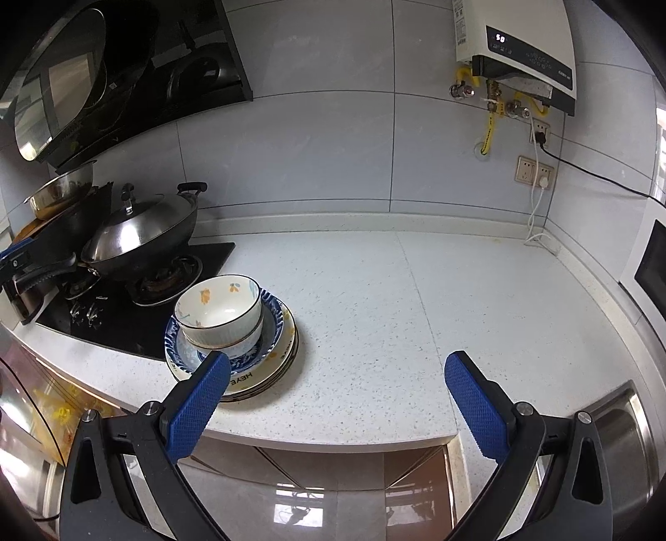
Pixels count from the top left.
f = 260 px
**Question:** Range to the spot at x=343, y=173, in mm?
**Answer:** 600mm.

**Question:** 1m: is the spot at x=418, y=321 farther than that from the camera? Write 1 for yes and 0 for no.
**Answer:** 0

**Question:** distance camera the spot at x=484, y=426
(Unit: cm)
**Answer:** 6.7cm.

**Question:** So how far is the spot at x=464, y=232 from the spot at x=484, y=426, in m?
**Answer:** 0.703m.

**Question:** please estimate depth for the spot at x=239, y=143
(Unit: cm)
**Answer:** 54.8cm.

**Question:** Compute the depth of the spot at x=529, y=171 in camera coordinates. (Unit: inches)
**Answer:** 21.3in.

